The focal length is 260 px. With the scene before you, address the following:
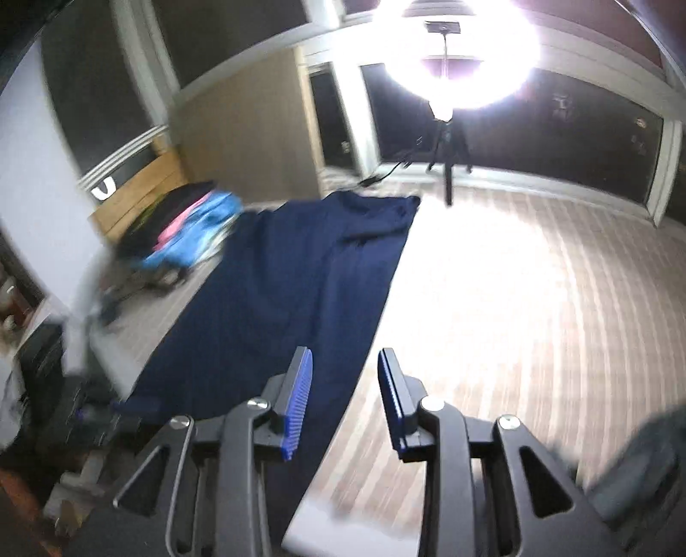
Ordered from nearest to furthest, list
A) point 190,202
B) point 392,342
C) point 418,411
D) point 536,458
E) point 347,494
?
point 536,458
point 418,411
point 347,494
point 392,342
point 190,202

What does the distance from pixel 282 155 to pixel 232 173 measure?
0.666 feet

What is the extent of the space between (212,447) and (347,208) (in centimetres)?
44.8

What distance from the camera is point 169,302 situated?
0.498 m

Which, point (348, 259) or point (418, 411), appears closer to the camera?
point (418, 411)

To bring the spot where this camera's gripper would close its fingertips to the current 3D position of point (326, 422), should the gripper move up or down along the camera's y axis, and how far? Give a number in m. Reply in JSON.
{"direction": "down", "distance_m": 0.112}

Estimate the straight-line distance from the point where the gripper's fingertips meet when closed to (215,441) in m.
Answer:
0.081

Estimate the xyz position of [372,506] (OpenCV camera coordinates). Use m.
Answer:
(0.030, 0.216, 0.193)

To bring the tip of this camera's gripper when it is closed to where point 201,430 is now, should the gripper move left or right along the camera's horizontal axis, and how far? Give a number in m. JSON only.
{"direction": "left", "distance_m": 0.042}

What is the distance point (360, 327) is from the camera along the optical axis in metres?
0.317

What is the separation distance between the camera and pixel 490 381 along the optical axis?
0.774 feet

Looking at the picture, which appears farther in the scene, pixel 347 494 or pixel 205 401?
pixel 205 401

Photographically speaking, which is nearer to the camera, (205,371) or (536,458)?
(536,458)

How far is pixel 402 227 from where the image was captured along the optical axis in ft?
1.299

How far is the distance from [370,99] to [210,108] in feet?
1.380

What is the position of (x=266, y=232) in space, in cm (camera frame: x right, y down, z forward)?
(-14.6, -10.6, 48.2)

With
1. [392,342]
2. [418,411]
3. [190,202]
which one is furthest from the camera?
[190,202]

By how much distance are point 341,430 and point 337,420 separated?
0.012m

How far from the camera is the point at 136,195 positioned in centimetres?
58.9

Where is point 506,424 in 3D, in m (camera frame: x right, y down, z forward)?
(0.046, 0.038, 0.056)

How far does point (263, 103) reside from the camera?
46.9cm

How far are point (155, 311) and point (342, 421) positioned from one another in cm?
51.0

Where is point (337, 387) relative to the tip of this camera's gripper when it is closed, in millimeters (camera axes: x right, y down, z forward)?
(-8, 76, 153)

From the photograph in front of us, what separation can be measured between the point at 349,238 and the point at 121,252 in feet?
1.844

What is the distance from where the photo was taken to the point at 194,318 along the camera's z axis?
42.2 cm

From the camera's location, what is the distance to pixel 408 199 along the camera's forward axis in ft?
1.438

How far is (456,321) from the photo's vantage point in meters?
0.286
